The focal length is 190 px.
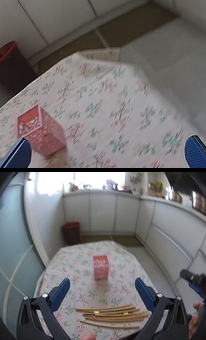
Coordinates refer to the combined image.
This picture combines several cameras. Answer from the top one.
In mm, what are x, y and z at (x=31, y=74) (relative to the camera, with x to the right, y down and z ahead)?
(-472, -62, 1200)

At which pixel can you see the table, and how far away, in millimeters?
(112, 98), 475 millimeters

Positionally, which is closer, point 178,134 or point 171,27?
point 178,134

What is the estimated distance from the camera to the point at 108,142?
0.395 metres

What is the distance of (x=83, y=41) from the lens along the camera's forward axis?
4.302 feet

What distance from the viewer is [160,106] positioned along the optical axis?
0.399 meters

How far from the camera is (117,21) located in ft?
4.331

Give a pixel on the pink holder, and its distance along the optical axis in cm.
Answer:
(42, 131), 37.9 cm

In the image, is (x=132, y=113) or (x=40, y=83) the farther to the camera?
(x=40, y=83)

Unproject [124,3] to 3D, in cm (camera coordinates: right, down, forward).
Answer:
(15.0, -58.1, 130.1)

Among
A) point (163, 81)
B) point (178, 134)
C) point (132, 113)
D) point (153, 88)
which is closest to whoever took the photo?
point (178, 134)

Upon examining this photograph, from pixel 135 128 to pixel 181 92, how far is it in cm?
40.2

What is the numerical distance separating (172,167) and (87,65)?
40.4 centimetres

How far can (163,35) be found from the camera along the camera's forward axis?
998 mm

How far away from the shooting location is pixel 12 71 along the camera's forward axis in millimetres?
1073

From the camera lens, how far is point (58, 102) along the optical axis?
1.818 feet

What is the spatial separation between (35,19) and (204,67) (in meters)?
1.063

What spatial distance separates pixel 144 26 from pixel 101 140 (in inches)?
36.28

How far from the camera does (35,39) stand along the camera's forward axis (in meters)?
1.276
